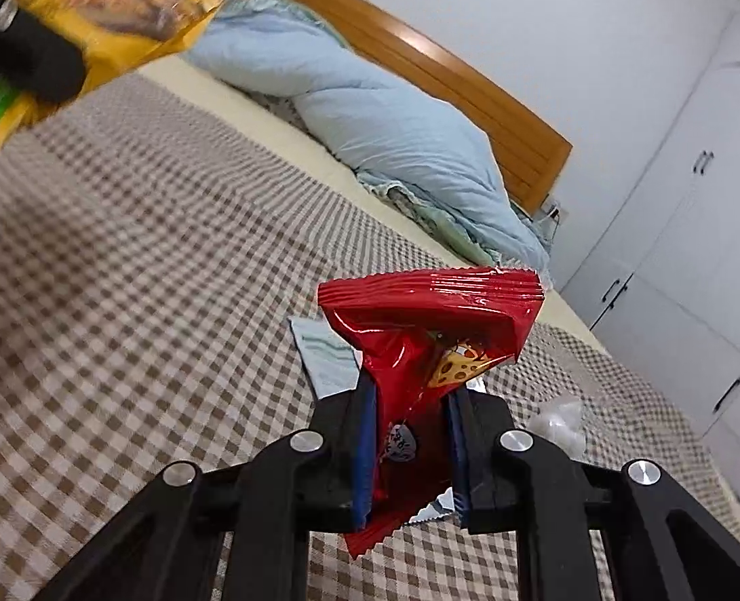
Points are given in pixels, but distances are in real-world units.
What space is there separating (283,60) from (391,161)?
567mm

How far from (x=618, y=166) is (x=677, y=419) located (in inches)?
69.27

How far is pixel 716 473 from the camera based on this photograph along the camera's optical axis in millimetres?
487

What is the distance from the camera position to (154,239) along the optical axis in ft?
0.87

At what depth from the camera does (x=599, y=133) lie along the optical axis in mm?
1811

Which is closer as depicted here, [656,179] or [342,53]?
[342,53]

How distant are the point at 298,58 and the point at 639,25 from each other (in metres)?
1.86

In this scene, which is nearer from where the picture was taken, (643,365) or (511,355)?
(511,355)

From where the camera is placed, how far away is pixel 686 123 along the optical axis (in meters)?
1.60

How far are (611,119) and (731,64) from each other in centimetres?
84.3

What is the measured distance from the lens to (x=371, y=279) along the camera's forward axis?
127 mm

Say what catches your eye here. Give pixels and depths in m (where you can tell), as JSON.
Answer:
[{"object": "small red wrapper", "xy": [434, 342], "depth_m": 0.115}, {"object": "yellow bag", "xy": [119, 46]}]

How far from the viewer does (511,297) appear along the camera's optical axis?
4.71 inches

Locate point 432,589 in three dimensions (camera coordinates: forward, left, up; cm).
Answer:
(16.0, -2.5, -13.5)

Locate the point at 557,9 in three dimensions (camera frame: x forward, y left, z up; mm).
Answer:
(1583, -926, 1461)

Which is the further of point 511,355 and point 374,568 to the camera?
point 374,568

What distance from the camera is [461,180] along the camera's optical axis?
1.03 metres

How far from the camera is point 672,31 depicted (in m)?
1.53
